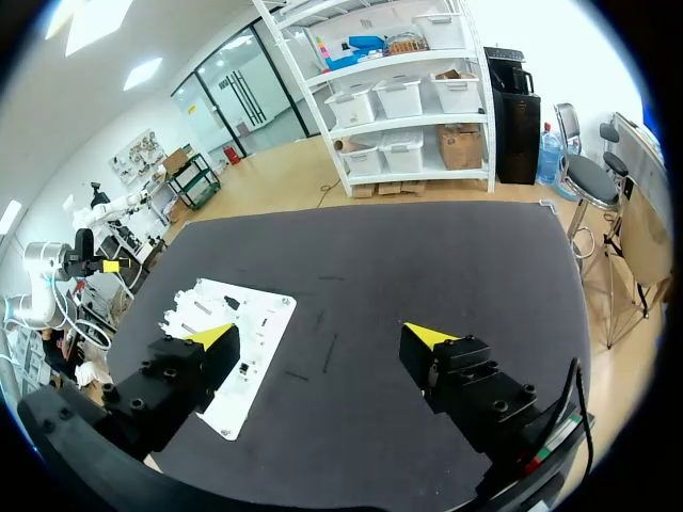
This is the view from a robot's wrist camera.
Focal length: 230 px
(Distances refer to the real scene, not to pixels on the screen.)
range the spot at pixel x=446, y=268 to the spot at pixel x=255, y=99:
3.49 m
farther of the spot at pixel x=288, y=81 and the spot at pixel x=218, y=174:
The spot at pixel x=218, y=174
the spot at pixel x=446, y=268 depth value:
0.30 m
d(the spot at pixel x=378, y=341, the spot at pixel x=300, y=240):
0.27 m
the spot at pixel x=300, y=240 depth (from camera):
0.46 m
